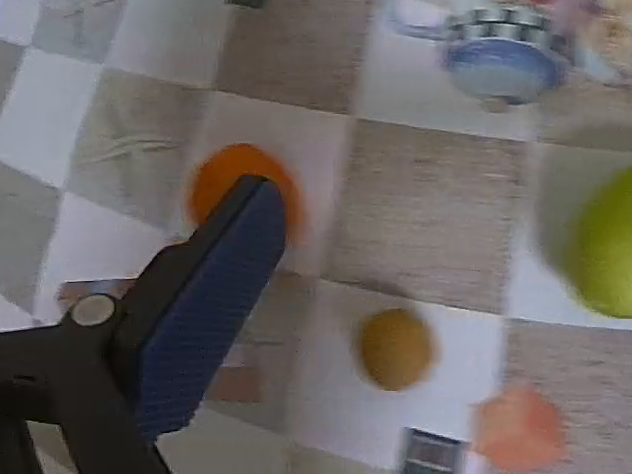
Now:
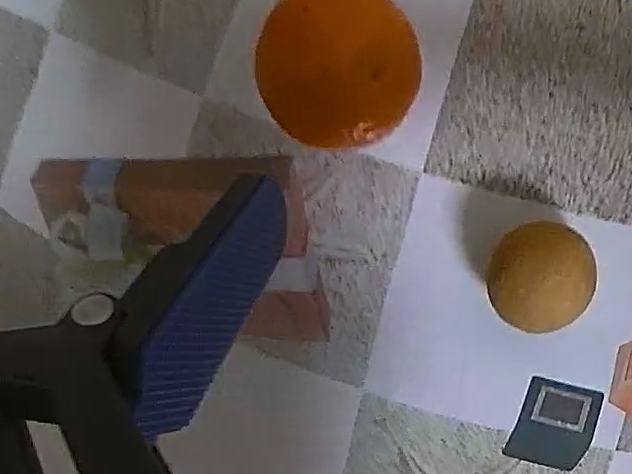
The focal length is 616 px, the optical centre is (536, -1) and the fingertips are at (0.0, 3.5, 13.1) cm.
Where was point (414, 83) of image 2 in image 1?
[306, 214]
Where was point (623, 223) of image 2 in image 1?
[465, 309]
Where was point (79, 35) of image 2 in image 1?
[82, 192]
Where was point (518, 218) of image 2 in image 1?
[386, 308]
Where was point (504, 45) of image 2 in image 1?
[369, 180]
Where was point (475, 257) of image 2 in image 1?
[356, 339]
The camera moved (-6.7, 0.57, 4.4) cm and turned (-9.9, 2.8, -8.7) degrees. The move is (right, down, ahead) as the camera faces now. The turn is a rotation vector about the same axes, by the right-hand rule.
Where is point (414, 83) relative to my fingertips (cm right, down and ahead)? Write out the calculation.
In image 1: (306, 214)
Lens distortion: too large to triangulate
Depth by eye ≈ 14.1 cm
Right of the camera = (x − centre x) × depth ÷ focal length = (414 − 536) × 14.1 ÷ 616 = -2.8 cm
Down from the camera = (y − centre y) × depth ÷ focal length = (83 − (-1)) × 14.1 ÷ 616 = 1.9 cm
Offset = (right, down, depth) − fingertips = (-2.8, 1.9, 14.1) − (0.0, 3.5, 13.1) = (-2.8, -1.6, 1.0) cm
Would the fingertips close on that exact spot? maybe
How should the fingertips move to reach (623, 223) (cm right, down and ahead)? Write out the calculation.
In image 1: (465, 309)
Lens distortion: too large to triangulate
Depth by eye ≈ 15.0 cm
Right of the camera ≈ 2.3 cm
Down from the camera ≈ 5.8 cm
Offset = (right, down, depth) − fingertips = (2.3, 5.8, 15.0) − (0.0, 3.5, 13.1) = (2.3, 2.3, 1.9) cm
Would the fingertips close on that exact spot? no
